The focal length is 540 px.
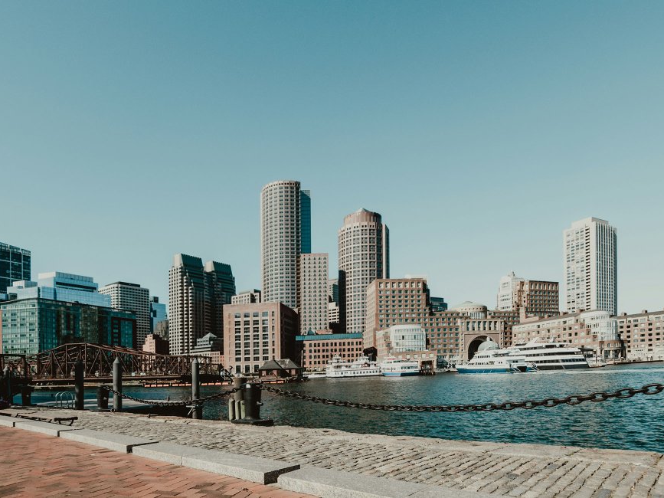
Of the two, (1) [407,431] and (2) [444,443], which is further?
(1) [407,431]

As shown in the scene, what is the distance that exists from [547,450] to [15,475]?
8.85 m

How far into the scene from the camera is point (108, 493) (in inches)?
269

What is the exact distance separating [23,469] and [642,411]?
50.0 meters

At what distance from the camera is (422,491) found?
6.49 m

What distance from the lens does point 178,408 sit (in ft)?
124

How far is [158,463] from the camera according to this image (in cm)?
884

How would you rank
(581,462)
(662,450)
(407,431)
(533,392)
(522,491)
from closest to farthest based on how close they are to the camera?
(522,491), (581,462), (662,450), (407,431), (533,392)

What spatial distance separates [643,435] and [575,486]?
31.1 m

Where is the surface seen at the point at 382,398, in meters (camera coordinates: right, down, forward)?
(6.68, 20.19, 74.67)

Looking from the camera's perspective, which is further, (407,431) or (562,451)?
(407,431)

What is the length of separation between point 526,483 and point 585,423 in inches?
1432

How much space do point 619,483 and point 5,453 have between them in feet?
33.6

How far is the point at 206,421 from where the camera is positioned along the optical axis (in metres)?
17.0

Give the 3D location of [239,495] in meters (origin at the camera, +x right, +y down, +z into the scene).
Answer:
(-1.16, 3.06, 6.70)

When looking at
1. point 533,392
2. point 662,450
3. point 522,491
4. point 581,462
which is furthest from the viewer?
point 533,392

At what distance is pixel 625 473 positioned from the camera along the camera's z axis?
26.4 feet

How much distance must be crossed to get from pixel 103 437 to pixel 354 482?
6.62 metres

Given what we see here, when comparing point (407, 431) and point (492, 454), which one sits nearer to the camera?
point (492, 454)

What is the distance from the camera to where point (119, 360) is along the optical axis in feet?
86.6

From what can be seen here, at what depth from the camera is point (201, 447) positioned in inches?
428

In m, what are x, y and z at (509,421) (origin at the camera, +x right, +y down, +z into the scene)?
(12.41, 12.18, 39.63)

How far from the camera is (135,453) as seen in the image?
31.6ft
